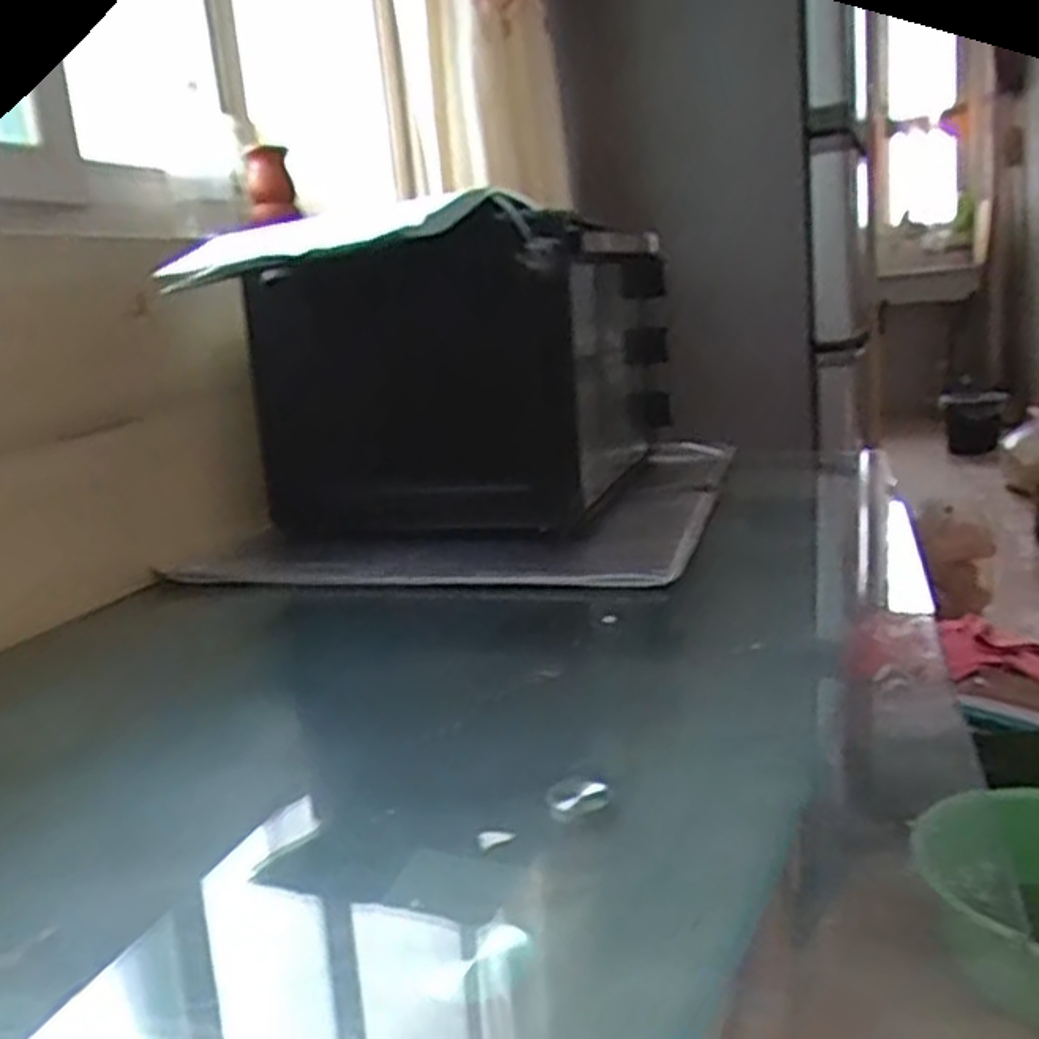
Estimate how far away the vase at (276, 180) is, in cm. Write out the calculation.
Edges: (261, 144), (277, 222)
Real size ~ 9.3 cm
Apparent size = sqrt((277 - 261)**2 + (222 - 144)**2) = 80 px
Focal length ~ 990 px
Distance = focal length * real size / apparent size = 990 * 9.3 / 80 = 115.1 cm
